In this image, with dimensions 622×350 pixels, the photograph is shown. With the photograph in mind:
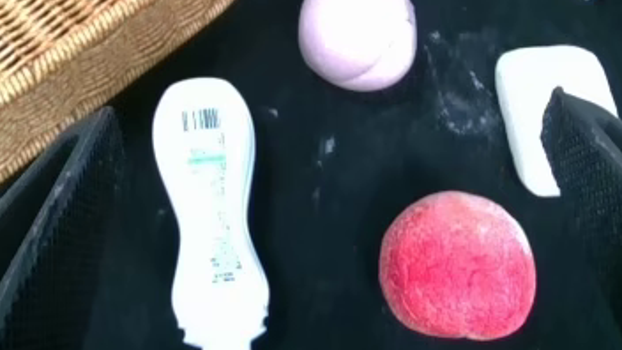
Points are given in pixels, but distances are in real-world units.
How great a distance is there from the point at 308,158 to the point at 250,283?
0.281 ft

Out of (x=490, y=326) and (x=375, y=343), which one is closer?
(x=490, y=326)

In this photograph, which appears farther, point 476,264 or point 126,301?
point 126,301

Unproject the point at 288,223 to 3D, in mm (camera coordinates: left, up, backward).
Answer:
(12, -25, -296)

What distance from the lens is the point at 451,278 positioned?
240mm

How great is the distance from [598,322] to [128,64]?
280 millimetres

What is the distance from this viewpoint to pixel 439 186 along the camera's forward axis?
0.32m

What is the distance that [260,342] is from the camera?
10.91 inches

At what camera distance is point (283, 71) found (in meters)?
0.32

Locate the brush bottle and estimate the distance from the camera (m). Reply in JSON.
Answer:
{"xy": [212, 228], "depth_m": 0.252}

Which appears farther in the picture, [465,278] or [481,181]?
[481,181]

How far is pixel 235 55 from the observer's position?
0.32m

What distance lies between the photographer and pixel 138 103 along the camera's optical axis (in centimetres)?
30.0

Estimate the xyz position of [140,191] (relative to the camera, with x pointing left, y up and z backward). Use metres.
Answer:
(0.086, -0.008, -0.286)

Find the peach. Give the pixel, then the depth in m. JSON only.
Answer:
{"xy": [456, 266], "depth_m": 0.240}

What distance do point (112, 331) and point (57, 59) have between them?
12.7 cm

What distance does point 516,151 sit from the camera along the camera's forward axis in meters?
0.32

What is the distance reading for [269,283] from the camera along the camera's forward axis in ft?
0.94

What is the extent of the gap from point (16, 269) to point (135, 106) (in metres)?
0.23
